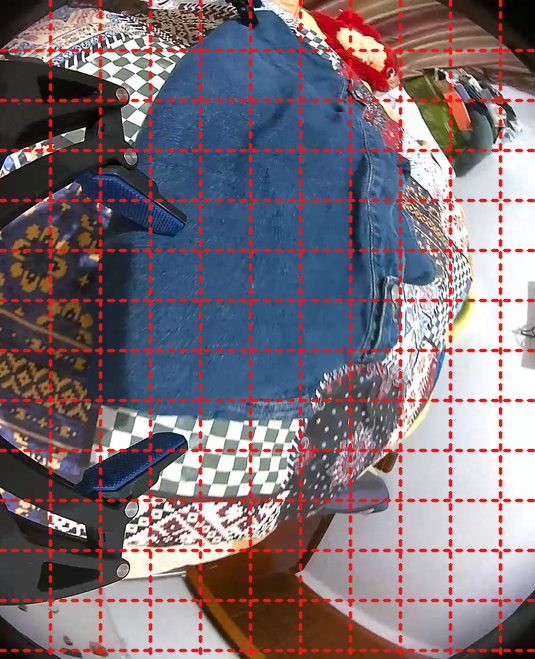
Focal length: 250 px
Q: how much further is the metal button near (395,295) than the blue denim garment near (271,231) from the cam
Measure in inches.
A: 1.4 in.
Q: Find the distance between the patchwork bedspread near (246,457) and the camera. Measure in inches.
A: 8.3 in.
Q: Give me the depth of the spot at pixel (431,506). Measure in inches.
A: 33.8 in.
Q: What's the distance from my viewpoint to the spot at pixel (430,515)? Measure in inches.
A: 32.9 in.
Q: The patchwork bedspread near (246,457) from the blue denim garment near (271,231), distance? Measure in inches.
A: 7.5 in.
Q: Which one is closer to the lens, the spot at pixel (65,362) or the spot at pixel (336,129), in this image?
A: The spot at pixel (65,362).
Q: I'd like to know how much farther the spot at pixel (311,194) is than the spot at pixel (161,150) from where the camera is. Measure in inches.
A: 2.2 in.
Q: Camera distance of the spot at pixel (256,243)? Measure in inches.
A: 6.4 in.
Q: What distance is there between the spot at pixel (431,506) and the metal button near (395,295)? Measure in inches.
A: 55.7 in.
